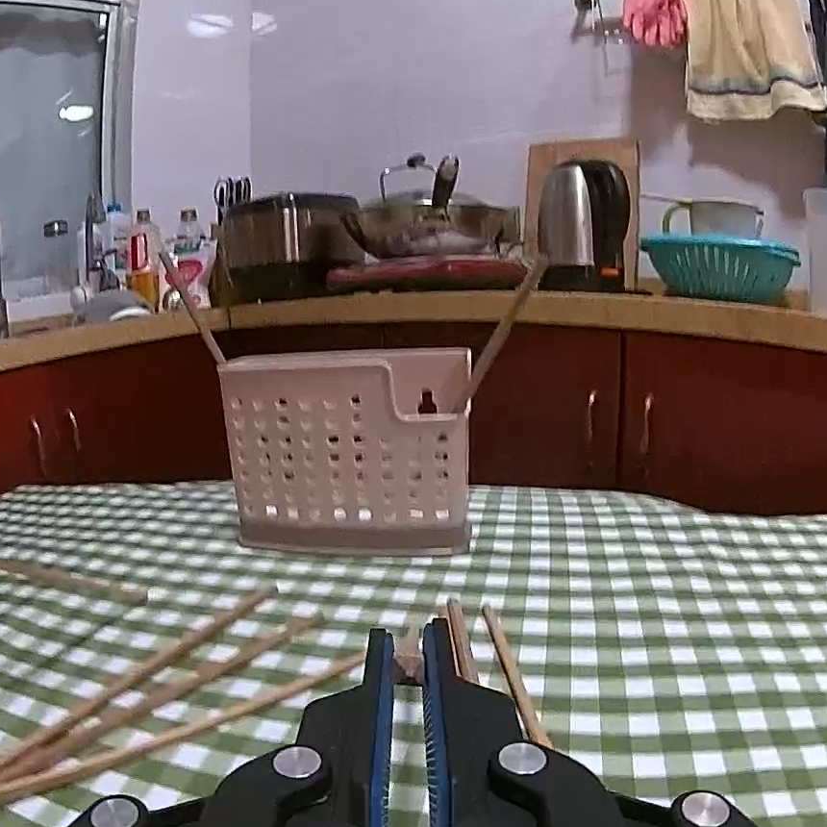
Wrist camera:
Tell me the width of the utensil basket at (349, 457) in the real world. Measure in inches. Close to 7.2in.
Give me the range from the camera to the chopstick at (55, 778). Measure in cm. It's 21.5cm away.
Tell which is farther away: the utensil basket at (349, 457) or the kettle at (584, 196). The kettle, it's more distant.
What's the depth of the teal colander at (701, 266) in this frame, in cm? 81.6cm from the camera.
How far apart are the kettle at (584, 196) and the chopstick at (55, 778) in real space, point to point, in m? That's roughly 0.966m.
